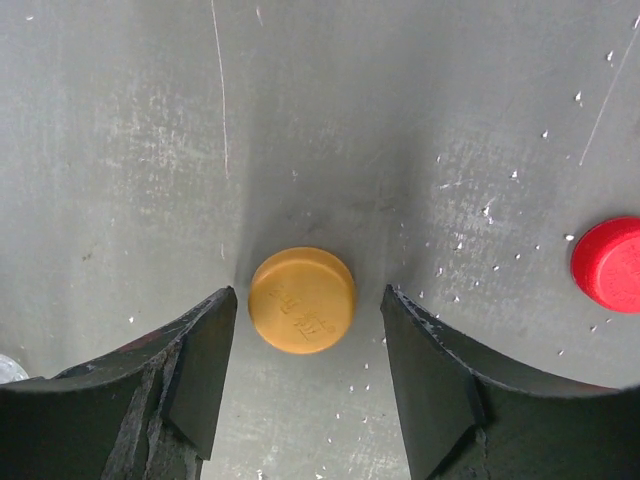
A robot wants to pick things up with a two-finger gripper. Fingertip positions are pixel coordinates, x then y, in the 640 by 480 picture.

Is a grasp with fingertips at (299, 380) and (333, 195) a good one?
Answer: Yes

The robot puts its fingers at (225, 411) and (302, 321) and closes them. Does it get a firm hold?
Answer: No

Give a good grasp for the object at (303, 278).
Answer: [[229, 265], [375, 320]]

